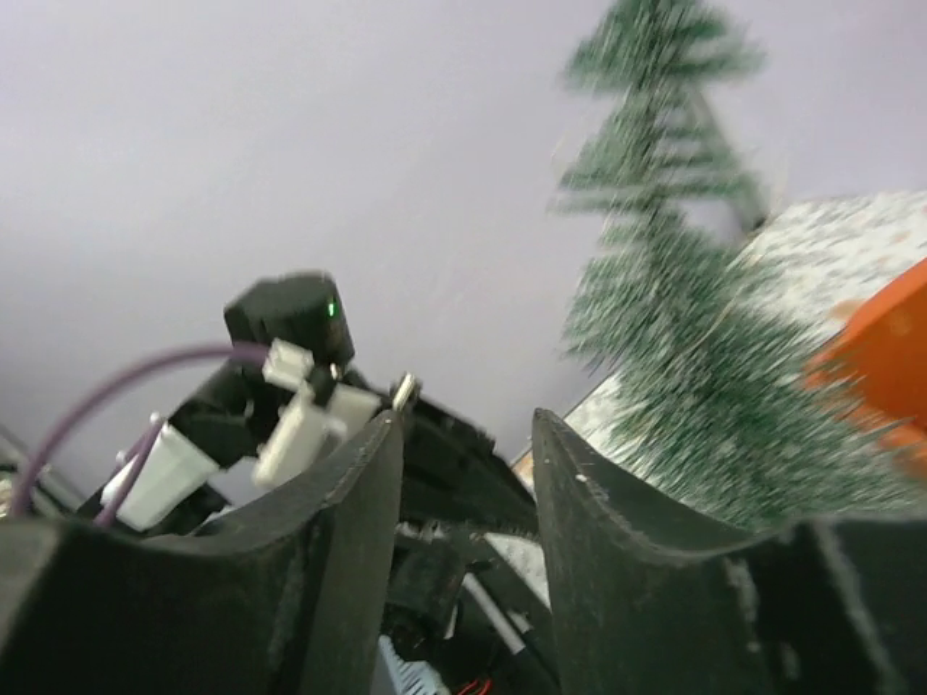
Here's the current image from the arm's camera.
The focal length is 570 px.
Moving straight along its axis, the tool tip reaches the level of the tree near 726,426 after 5 centimetres.
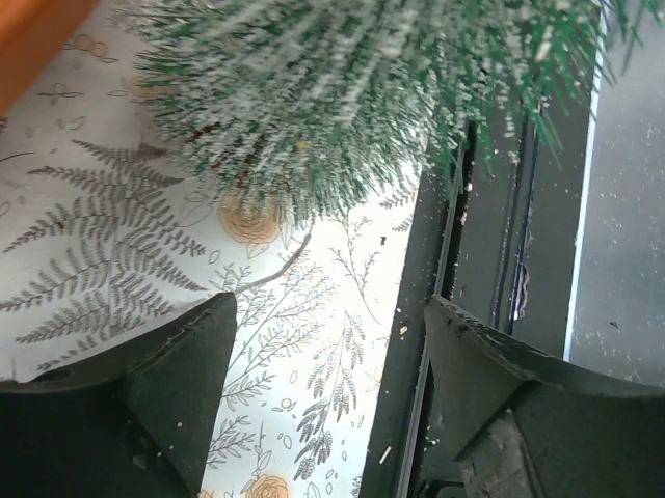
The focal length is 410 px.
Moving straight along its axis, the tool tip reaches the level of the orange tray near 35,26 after 7 centimetres.
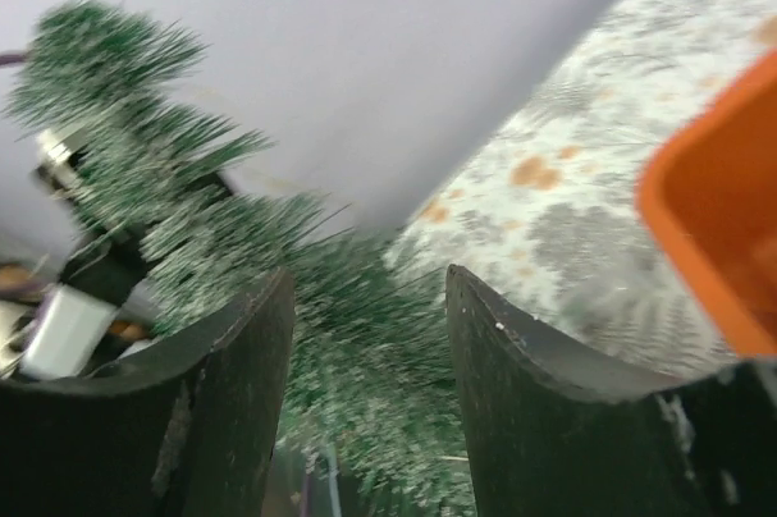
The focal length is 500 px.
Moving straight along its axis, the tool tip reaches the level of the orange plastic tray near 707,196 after 14 centimetres.
